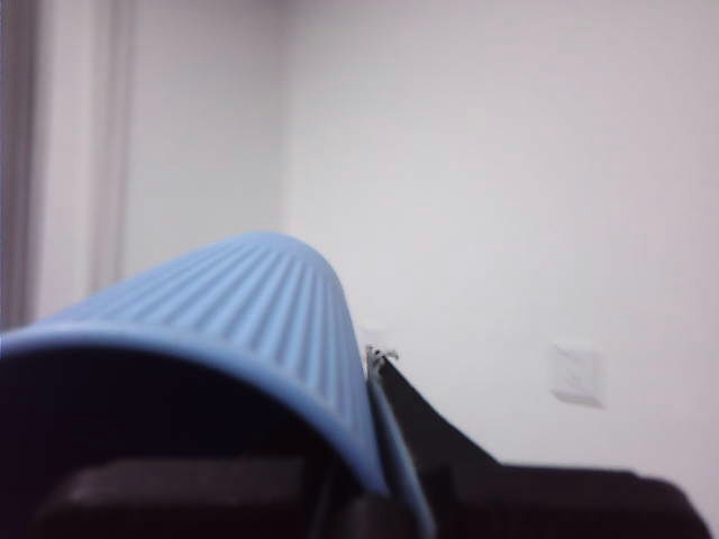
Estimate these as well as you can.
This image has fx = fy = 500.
<question>Checking: how far is the surface at (540, 308) from the surface at (689, 218)? Roughly is fine. Spell it out.</question>
<answer>Twenty-eight centimetres</answer>
<question>Find the distance between the surface at (685, 61) and the camera. Roughly is fine. Spell it out.</question>
<answer>Seventy-seven centimetres</answer>
<question>Next: the surface at (540, 308) or the surface at (243, 289), which is closer to the camera?</question>
<answer>The surface at (243, 289)</answer>
<question>What's the straight distance from the surface at (243, 289) over to the surface at (685, 61)? Roughly is fine. Spell it out.</question>
<answer>Ninety centimetres</answer>
<question>What's nearer the camera in this picture, the surface at (435, 345) or the surface at (689, 218)?</question>
<answer>The surface at (689, 218)</answer>
<question>Between the surface at (435, 345) and the surface at (452, 367), what's the distance? Roughly is fine. Spell it out.</question>
<answer>Six centimetres</answer>
<question>Need depth of the surface at (452, 367) from the camera. Roughly is fine. Spell it out.</question>
<answer>One hundred nine centimetres</answer>
